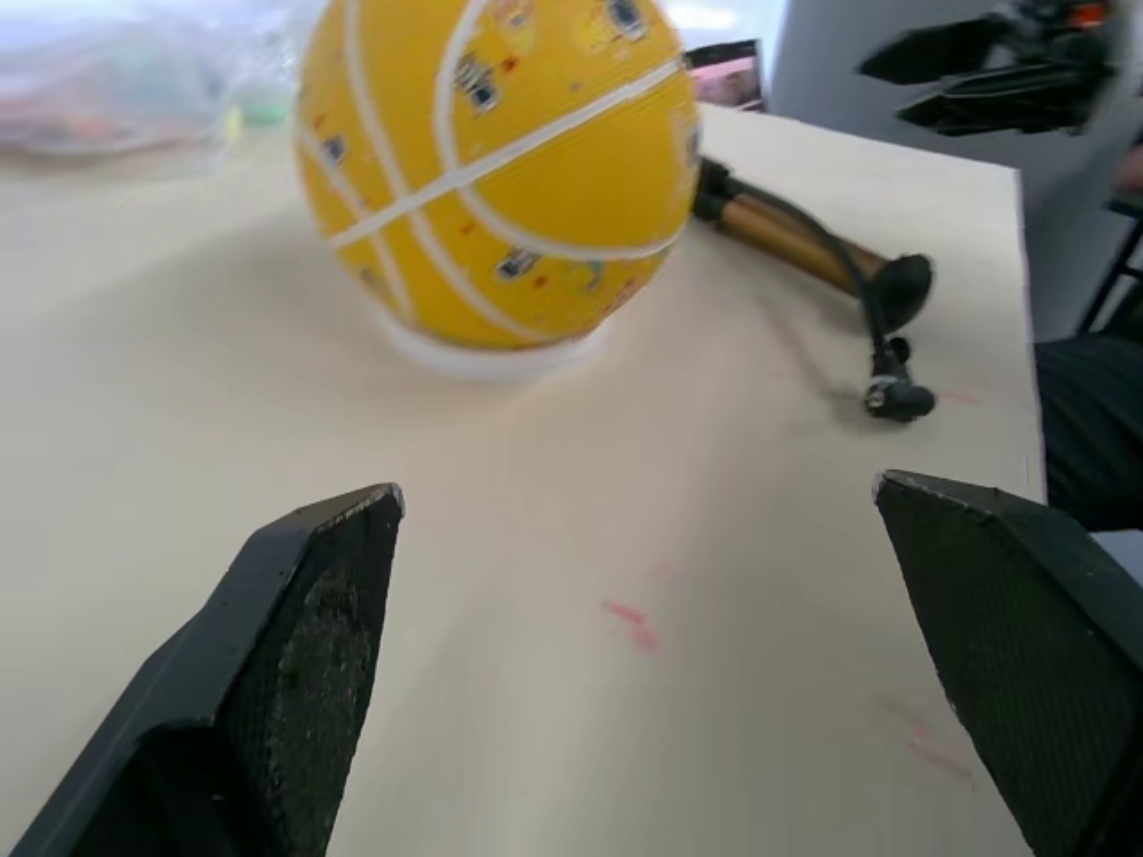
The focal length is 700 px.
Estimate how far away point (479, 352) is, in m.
0.313
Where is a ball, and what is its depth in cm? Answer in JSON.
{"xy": [502, 170], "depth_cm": 23.9}
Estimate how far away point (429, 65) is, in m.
0.233
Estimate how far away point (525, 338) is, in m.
0.303
